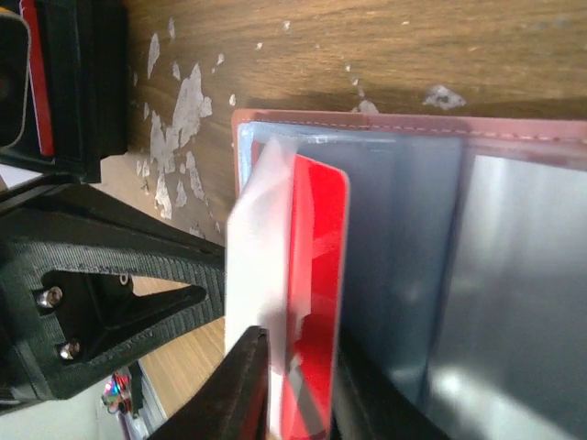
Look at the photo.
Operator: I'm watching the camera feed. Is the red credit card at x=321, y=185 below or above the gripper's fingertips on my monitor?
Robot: above
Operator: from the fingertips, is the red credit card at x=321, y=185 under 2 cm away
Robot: no
